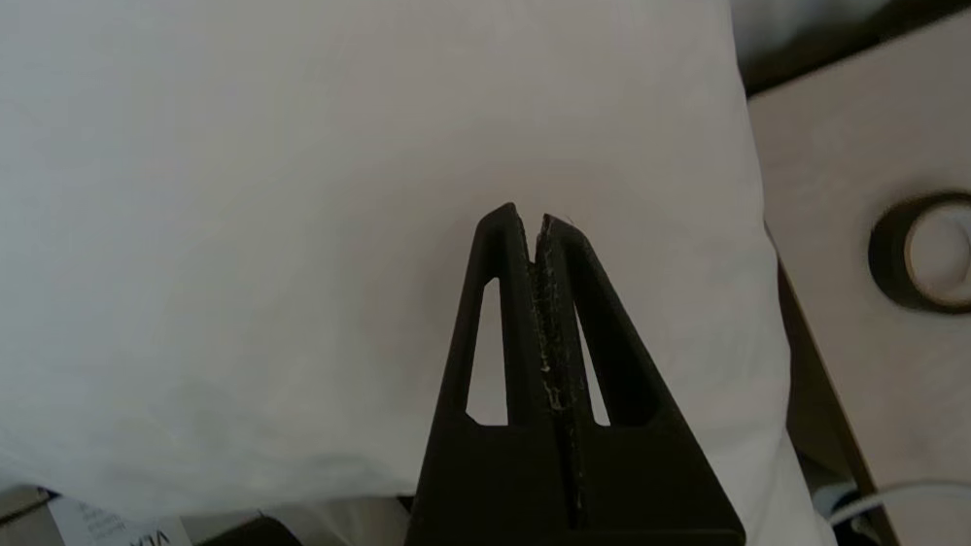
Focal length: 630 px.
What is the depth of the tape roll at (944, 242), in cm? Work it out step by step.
Real span ≈ 5.5 cm
Opposite edges: (944, 191), (944, 313)
Span in the image = 313 - 191 = 122 px
Depth = focal length · real span / span in the image = 630 · 5.5 / 122 = 28.4 cm
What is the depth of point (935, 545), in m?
0.29
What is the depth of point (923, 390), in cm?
29.5
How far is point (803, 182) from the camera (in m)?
0.30
